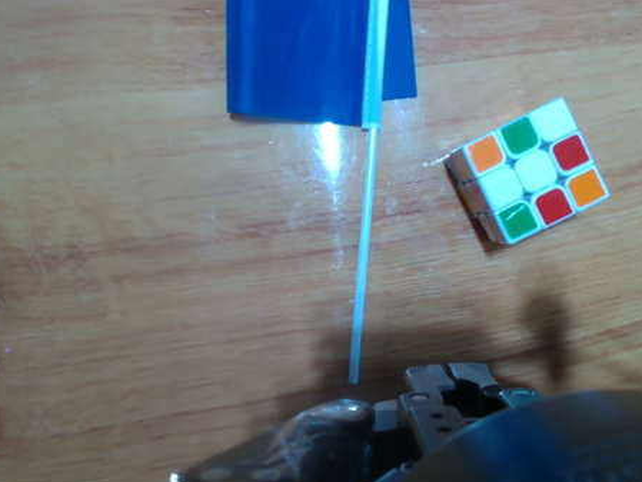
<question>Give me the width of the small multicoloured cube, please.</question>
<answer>7.0 centimeters.</answer>
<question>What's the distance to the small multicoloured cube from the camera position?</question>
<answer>31.9 centimeters.</answer>
